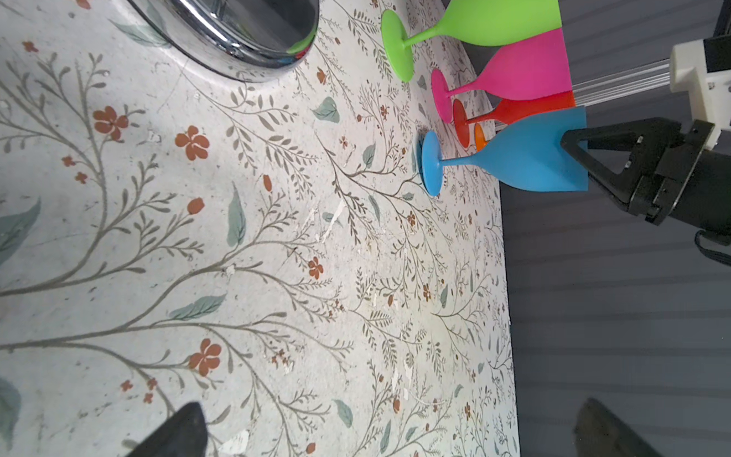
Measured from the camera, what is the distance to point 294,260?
23.9 cm

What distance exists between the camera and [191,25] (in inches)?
7.09

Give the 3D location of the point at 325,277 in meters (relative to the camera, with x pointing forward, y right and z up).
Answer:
(0.263, -0.027, -0.031)

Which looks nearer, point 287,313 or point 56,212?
point 56,212

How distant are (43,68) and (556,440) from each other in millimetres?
815

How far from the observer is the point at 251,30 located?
203mm

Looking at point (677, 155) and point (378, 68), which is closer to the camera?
point (677, 155)

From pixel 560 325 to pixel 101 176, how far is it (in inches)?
30.22

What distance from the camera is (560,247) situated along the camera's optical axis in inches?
29.56

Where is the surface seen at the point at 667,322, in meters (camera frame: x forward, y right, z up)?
(0.621, 0.525, -0.152)

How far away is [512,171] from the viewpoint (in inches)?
14.68

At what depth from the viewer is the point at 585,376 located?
668 mm

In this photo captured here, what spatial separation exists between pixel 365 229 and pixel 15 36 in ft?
0.74

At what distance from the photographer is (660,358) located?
0.61m

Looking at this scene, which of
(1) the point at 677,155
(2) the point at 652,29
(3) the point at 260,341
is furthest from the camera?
(2) the point at 652,29

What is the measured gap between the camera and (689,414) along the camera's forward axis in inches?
22.68

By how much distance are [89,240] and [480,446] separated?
0.48 m

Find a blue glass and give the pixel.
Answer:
(530, 158)
